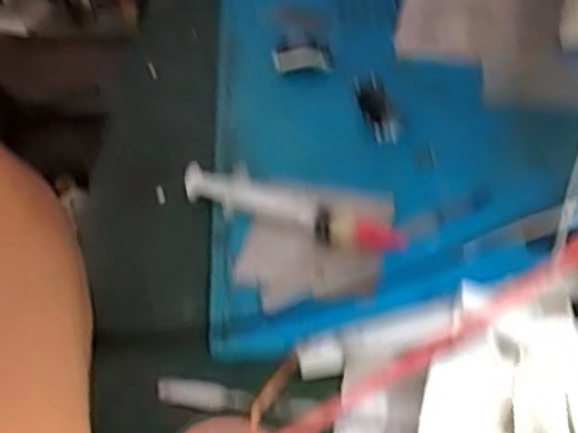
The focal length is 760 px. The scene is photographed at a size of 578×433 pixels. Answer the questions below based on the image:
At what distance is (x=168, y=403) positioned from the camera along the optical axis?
0.315 m

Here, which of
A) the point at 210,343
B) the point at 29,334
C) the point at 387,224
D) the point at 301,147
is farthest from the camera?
the point at 301,147

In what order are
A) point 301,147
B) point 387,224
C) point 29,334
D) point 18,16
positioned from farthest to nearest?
point 18,16
point 301,147
point 387,224
point 29,334

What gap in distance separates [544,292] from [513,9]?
0.781 feet

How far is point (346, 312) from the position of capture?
32.9cm

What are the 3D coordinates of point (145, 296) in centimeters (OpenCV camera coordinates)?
(-6.6, 3.7, 35.0)

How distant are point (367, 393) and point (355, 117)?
0.175 m

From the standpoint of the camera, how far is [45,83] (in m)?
1.048

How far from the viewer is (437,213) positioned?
1.245 feet

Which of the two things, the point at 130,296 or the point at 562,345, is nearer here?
the point at 562,345

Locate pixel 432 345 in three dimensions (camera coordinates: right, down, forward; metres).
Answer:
(0.058, 0.052, 0.307)

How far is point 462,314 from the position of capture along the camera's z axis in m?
0.313

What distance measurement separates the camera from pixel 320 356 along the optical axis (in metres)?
0.311

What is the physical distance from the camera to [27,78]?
1046mm

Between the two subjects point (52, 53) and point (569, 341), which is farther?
point (52, 53)

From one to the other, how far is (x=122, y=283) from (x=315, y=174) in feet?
0.376

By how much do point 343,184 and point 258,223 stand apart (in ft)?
0.162

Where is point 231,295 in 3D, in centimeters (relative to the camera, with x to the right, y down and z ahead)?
(-2.6, 3.6, 34.5)

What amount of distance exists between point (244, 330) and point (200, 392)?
0.032m

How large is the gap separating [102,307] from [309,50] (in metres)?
0.205

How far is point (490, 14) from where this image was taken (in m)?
0.489

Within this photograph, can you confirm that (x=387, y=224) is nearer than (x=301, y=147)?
Yes

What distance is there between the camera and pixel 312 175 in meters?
0.401
